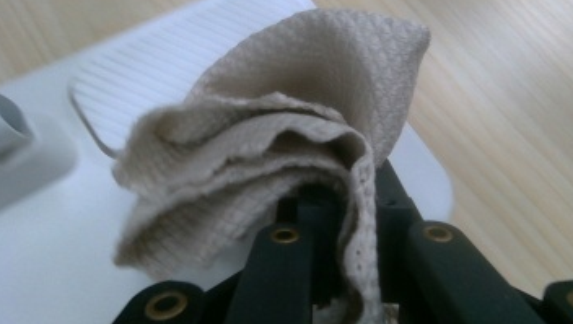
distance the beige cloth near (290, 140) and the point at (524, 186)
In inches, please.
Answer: I'd say 5.0 in.
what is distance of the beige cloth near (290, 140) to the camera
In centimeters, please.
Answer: Around 8.4 cm.
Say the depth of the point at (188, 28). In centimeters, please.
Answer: 13.0 cm or so.
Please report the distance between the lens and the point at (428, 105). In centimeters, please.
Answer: It's about 15.9 cm away.
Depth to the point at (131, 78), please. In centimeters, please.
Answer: Roughly 12.1 cm.
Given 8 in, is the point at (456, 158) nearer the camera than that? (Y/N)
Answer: Y
